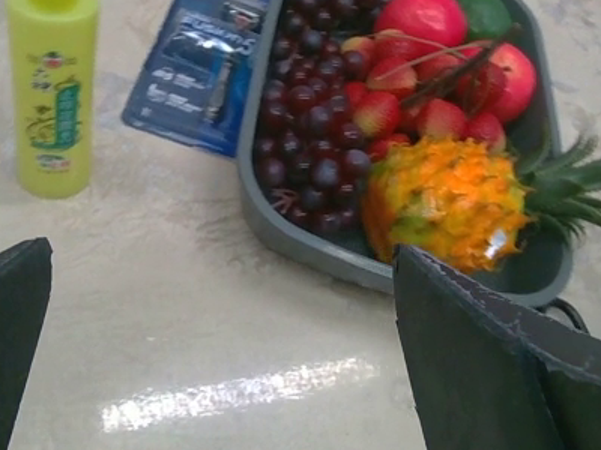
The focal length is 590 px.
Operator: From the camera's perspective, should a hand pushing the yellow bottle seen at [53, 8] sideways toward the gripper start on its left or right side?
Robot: left
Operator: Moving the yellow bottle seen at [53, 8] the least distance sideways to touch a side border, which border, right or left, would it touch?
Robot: left
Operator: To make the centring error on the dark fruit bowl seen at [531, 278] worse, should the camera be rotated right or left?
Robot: left
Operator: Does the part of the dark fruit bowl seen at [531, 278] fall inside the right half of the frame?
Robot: yes
